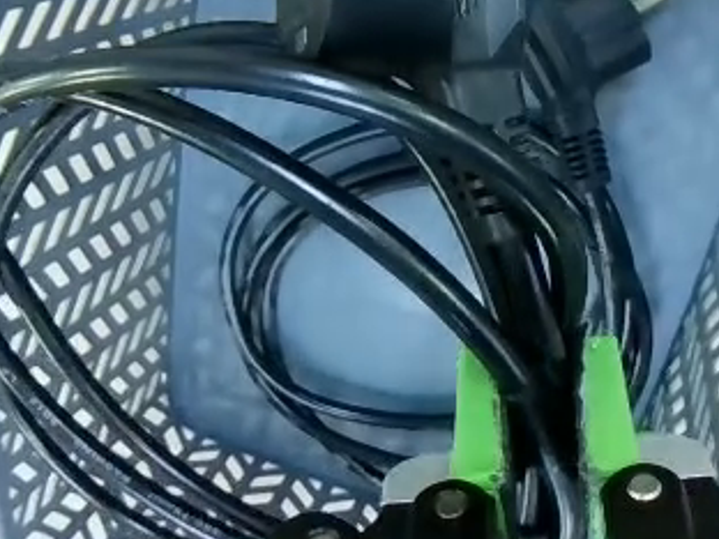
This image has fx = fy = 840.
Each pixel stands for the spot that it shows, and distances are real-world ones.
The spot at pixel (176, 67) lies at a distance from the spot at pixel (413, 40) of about 35 millimeters.
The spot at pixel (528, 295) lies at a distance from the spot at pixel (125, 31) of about 182 millimeters.
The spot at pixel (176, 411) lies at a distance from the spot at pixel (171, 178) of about 118 millimeters.
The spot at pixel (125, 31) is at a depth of 260 millimeters.
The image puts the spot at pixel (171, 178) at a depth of 323 millimeters.
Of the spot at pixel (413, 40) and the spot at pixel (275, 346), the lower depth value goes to the spot at pixel (413, 40).
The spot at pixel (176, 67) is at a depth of 116 millimeters.
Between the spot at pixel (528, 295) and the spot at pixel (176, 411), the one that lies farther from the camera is the spot at pixel (176, 411).
